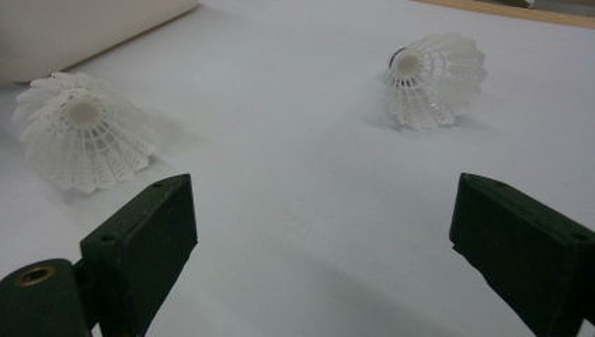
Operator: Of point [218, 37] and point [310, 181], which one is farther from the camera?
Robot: Point [218, 37].
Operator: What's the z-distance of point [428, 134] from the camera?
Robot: Looks like 20.8 centimeters.
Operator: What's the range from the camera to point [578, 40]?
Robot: About 28.3 centimeters from the camera.
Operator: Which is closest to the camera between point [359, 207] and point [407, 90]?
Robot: Looks like point [359, 207].
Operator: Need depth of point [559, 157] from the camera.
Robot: Roughly 18.7 centimeters.
